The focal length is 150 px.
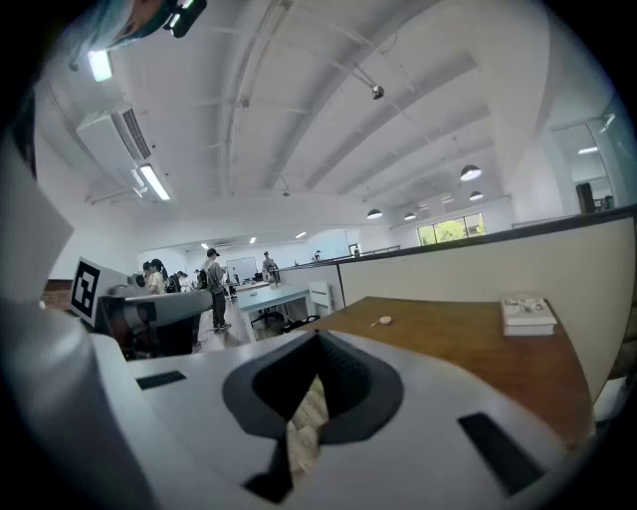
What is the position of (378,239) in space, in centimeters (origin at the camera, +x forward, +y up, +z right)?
(553.1, 63.0, 223.0)

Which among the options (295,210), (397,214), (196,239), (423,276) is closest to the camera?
(423,276)

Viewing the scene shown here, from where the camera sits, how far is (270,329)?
95.08 inches

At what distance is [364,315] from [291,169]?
420.9 centimetres

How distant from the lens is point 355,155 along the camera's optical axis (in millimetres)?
3640

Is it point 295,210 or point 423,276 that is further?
point 295,210

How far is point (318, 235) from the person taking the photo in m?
5.654

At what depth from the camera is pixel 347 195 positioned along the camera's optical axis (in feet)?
17.952

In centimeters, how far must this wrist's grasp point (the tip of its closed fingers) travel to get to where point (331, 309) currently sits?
133.1

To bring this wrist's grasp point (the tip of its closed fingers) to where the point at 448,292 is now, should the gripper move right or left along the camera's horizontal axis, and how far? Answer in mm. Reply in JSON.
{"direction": "right", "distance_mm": 623}

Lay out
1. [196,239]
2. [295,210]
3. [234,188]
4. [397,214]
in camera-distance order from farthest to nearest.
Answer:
1. [397,214]
2. [295,210]
3. [234,188]
4. [196,239]

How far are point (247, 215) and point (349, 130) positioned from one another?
3.481m

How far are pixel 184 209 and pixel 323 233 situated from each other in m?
4.615

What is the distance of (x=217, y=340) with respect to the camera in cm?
217.3

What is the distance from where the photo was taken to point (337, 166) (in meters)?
4.037

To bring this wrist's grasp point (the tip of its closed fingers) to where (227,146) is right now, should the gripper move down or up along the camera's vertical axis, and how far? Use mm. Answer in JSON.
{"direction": "up", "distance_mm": 2046}

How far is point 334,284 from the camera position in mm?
1342

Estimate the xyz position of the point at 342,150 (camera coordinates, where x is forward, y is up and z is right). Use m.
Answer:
(3.465, 2.783, 0.582)

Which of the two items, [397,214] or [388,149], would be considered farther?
[397,214]

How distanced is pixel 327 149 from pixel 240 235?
3.309m

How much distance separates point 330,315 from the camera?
0.822 metres

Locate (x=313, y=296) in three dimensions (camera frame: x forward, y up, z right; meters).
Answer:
(1.585, -0.439, -0.085)

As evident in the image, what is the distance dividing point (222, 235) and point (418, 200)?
23.337 feet

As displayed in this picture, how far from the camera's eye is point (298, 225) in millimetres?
4658

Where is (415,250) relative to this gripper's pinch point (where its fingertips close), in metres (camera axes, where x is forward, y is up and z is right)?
(0.612, 0.082, 0.511)

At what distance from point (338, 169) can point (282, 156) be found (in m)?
1.809

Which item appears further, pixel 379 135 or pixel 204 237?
pixel 204 237
